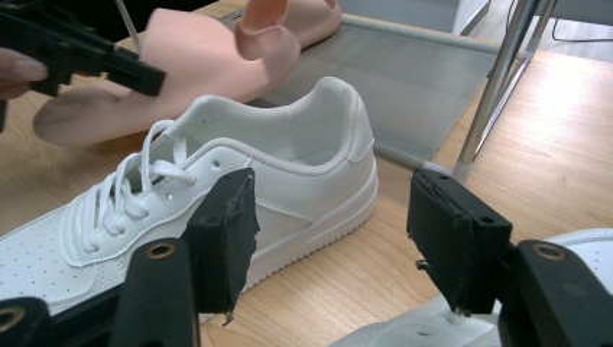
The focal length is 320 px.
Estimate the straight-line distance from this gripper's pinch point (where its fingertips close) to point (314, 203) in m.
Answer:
0.083

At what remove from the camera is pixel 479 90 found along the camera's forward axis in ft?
1.167

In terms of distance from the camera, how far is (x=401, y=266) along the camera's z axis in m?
0.220

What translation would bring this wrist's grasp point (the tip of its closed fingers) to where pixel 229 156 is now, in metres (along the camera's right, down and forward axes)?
(-0.049, -0.015, 0.053)

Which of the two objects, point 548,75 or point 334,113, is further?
point 548,75

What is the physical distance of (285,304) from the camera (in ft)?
0.683

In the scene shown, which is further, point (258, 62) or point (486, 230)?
point (258, 62)

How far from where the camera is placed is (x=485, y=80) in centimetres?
36.9

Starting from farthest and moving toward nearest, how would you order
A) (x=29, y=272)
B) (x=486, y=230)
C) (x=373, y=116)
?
(x=373, y=116)
(x=29, y=272)
(x=486, y=230)

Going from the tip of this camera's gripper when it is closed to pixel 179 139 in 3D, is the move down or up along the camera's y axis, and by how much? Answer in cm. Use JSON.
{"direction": "up", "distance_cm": 2.8}

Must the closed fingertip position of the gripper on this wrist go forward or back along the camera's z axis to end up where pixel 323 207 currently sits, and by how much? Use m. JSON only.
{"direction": "forward", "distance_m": 0.089}

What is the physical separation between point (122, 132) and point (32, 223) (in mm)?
111

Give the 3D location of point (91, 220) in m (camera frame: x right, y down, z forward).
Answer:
(-0.121, 0.027, 0.177)

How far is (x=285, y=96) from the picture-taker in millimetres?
377

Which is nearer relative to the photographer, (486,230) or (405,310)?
(486,230)

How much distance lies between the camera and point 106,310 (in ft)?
0.209

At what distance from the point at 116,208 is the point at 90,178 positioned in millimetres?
171

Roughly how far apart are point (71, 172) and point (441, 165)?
1.177 feet

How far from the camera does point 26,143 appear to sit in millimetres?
357

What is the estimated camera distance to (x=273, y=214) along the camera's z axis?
0.604 feet

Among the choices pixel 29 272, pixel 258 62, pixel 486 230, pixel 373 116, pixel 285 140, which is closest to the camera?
pixel 486 230

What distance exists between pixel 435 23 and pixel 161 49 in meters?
1.720

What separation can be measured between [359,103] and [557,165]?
0.205 metres

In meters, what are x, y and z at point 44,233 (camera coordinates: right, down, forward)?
(-0.156, 0.036, 0.186)

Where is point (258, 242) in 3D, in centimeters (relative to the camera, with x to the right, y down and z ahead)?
(-2.9, 4.2, 19.1)

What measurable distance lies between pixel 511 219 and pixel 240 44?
10.75 inches

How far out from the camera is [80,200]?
7.59 inches
